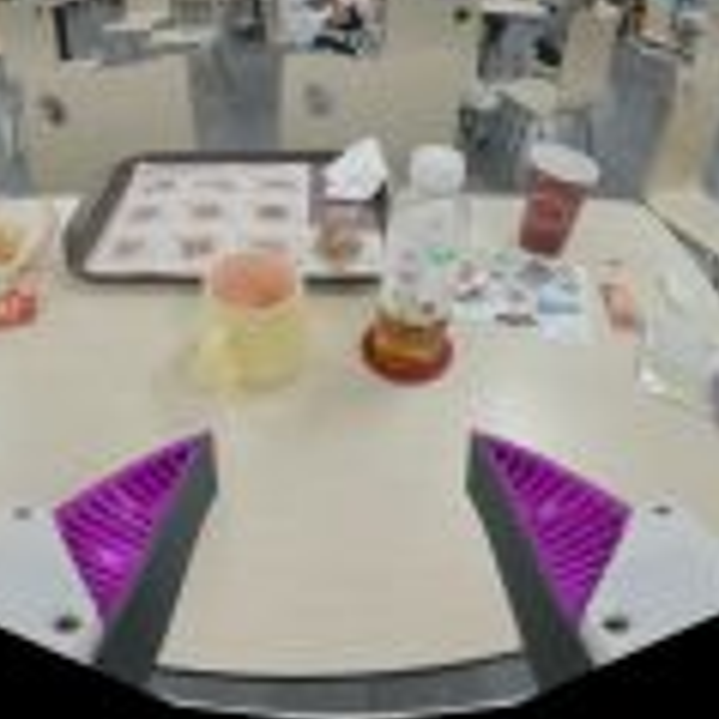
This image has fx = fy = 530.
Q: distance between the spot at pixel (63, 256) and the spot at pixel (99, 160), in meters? 0.386 metres
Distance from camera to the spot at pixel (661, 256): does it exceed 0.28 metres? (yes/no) Yes
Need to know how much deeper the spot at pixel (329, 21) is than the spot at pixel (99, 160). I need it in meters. 1.356 metres
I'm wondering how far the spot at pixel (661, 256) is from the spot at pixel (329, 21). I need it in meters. 2.247 metres
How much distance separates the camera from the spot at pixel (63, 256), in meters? 0.578 metres
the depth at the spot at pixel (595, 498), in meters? 0.115 metres
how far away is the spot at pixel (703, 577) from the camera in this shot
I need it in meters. 0.076 metres
